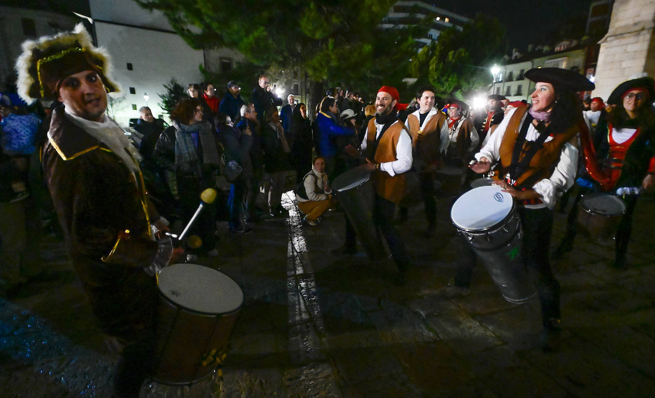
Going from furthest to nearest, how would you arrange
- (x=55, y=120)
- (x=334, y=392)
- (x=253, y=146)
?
(x=253, y=146) > (x=334, y=392) > (x=55, y=120)

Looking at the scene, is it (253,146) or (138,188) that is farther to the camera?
(253,146)

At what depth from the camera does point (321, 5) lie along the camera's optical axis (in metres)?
12.5

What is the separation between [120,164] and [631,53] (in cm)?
1387

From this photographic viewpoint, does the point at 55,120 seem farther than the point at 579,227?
No

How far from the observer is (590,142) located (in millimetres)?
2451

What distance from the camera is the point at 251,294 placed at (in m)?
3.42

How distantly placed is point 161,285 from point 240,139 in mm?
3635

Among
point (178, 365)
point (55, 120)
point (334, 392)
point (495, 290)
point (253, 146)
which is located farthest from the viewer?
point (253, 146)

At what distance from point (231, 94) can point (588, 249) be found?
6.78 m

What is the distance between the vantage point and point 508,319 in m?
2.96

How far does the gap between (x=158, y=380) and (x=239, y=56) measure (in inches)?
1513

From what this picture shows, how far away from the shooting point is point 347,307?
318cm

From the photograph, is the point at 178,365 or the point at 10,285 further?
the point at 10,285

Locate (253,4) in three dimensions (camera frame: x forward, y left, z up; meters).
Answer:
(12.21, 2.75, 7.23)

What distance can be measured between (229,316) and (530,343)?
239 cm

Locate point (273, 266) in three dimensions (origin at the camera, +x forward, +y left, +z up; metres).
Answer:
(4.06, 0.66, -0.83)

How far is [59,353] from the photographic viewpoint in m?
2.63

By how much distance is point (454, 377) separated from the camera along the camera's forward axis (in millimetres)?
2320

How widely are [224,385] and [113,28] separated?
116 feet

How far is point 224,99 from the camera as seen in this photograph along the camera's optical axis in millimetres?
7055

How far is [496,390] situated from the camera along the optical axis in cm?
220

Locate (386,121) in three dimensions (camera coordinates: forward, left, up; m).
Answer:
(3.36, -0.60, 0.79)
